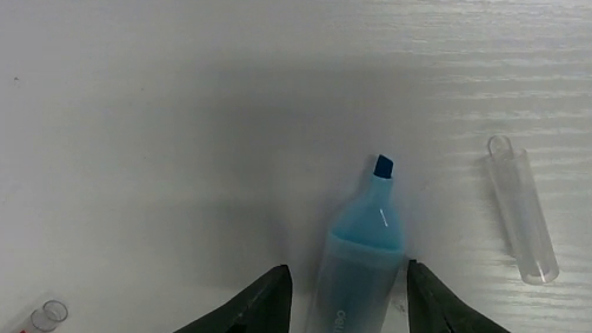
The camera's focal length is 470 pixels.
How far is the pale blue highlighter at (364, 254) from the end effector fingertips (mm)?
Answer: 10 millimeters.
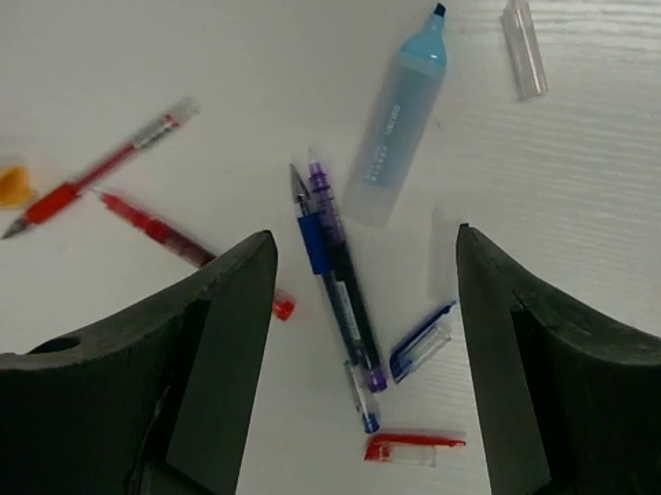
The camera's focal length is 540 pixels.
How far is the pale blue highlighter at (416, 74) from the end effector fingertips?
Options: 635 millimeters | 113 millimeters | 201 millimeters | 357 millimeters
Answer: 113 millimeters
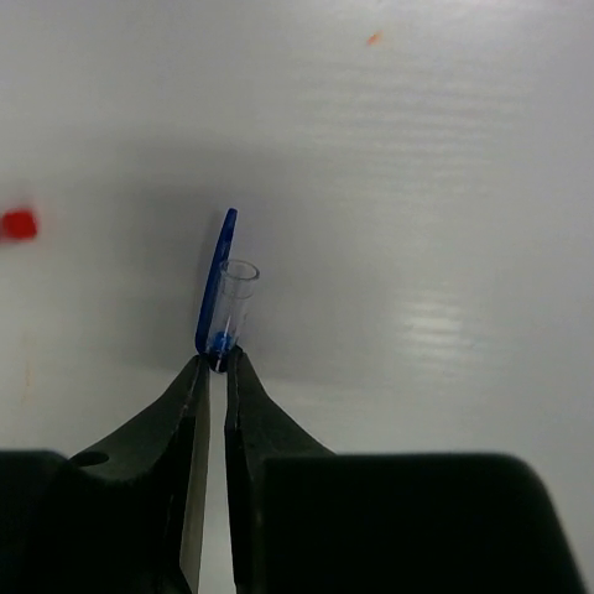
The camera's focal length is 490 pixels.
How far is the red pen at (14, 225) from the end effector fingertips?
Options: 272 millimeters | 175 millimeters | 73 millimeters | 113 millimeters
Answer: 73 millimeters
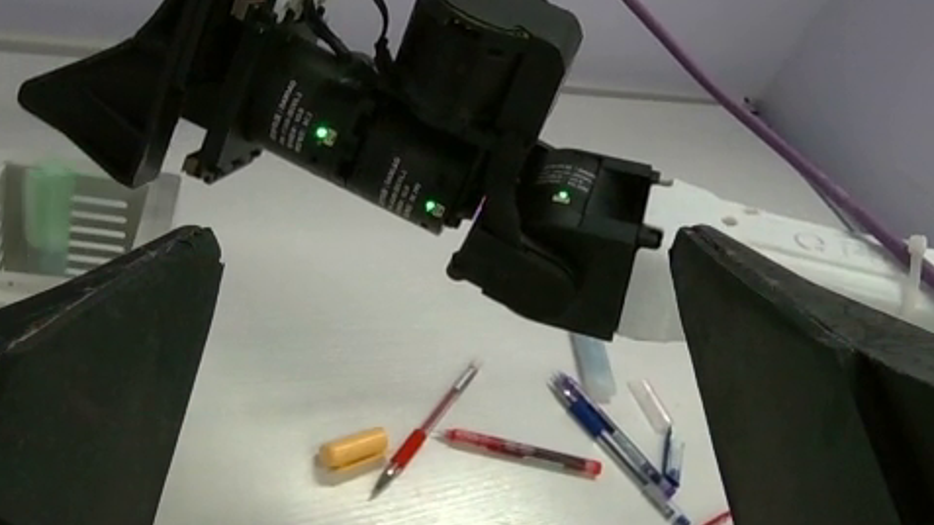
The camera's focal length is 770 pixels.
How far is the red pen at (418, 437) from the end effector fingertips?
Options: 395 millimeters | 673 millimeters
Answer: 395 millimeters
